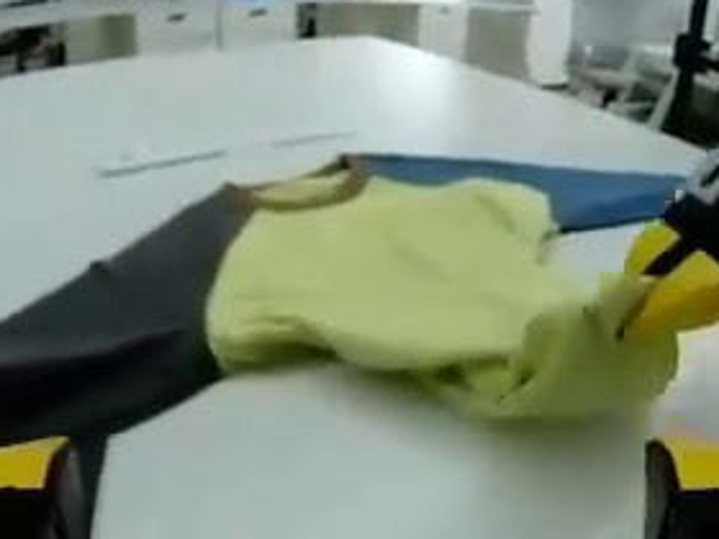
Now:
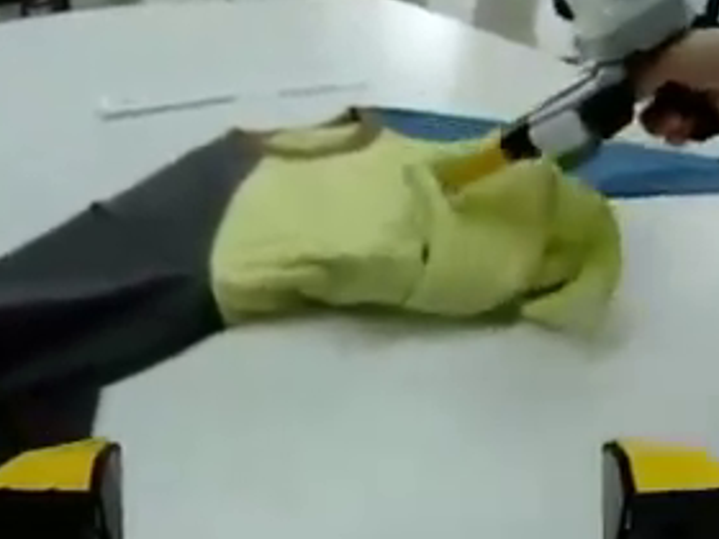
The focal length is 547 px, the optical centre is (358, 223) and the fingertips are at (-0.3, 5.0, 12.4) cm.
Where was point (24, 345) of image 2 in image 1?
[33, 399]
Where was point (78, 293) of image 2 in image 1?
[82, 350]
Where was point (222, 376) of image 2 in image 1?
[221, 424]
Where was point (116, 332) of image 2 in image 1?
[120, 385]
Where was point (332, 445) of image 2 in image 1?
[326, 485]
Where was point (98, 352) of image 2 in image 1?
[104, 404]
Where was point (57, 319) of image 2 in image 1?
[64, 375]
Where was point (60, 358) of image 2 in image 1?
[68, 410]
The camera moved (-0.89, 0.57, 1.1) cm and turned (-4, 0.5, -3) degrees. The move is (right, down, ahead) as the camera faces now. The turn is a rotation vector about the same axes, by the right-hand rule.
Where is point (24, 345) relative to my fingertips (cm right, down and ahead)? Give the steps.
In image 1: (33, 399)
Lens distortion: too large to triangulate
Depth by eye ≈ 19.6 cm
Right of the camera ≈ -14.2 cm
Down from the camera ≈ 5.1 cm
Offset = (right, down, depth) - fingertips = (-14.2, 5.1, 19.6) - (-0.3, 5.0, 12.4) = (-13.9, 0.1, 7.2) cm
If I closed now, would that point be between the fingertips? no
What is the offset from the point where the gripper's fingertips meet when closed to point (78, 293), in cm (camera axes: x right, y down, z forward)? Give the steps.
In image 1: (82, 350)
Lens distortion: too large to triangulate
Depth by eye ≈ 22.9 cm
Right of the camera ≈ -13.0 cm
Down from the camera ≈ 3.3 cm
Offset = (right, down, depth) - fingertips = (-13.0, 3.3, 22.9) - (-0.3, 5.0, 12.4) = (-12.7, -1.7, 10.5) cm
If I closed now, would that point be between the fingertips? no
